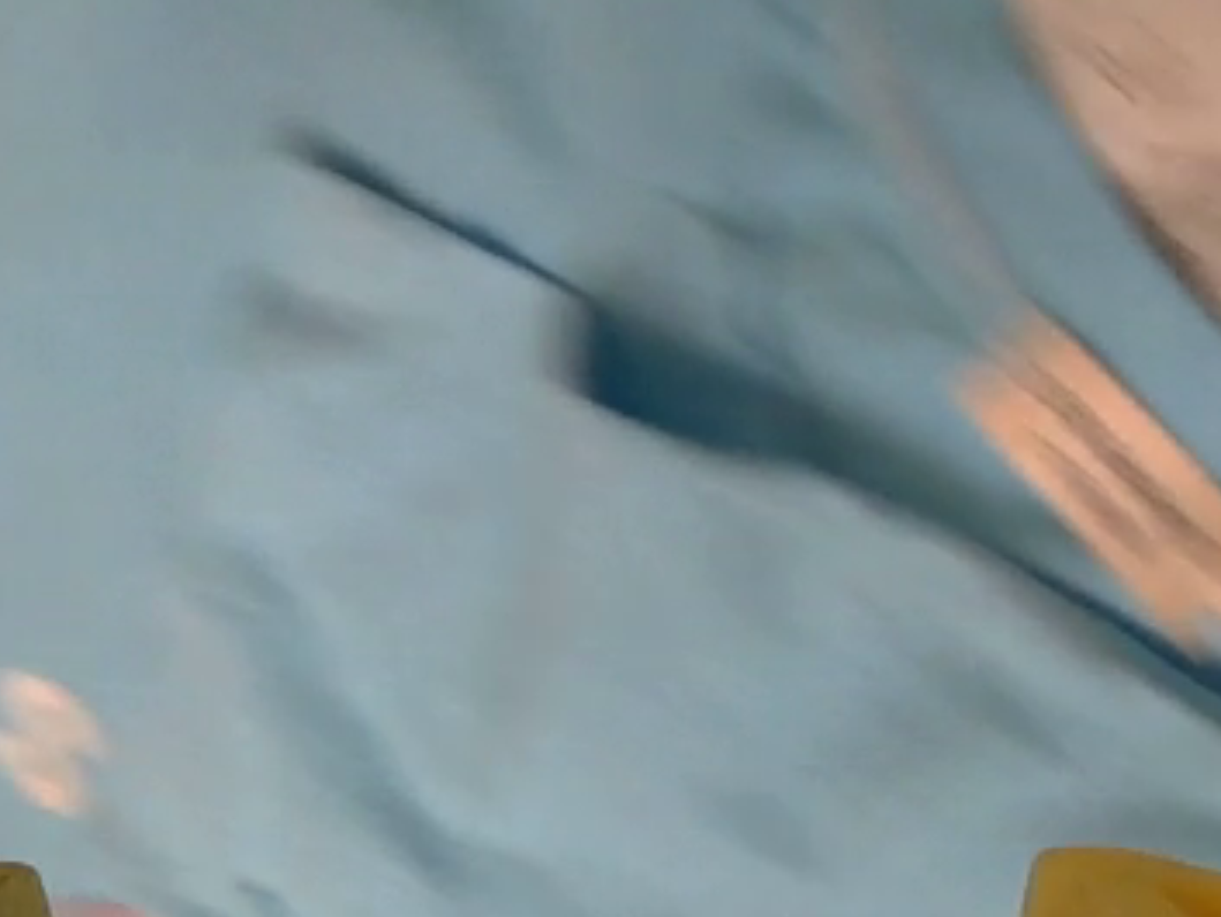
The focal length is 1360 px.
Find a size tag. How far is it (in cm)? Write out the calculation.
Location: (1122, 482)
Endpoints: (1104, 565), (1205, 471)
Apparent size = sqrt((1205 - 1104)**2 + (565 - 471)**2) = 138 px
Actual size ~ 1.8 cm
Depth = focal length * actual size / apparent size = 1360 * 1.8 / 138 = 17.7 cm
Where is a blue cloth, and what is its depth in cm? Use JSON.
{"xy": [409, 164], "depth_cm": 21.3}
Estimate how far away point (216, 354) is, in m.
0.244
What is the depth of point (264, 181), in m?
0.228
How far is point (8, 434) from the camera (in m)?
0.277
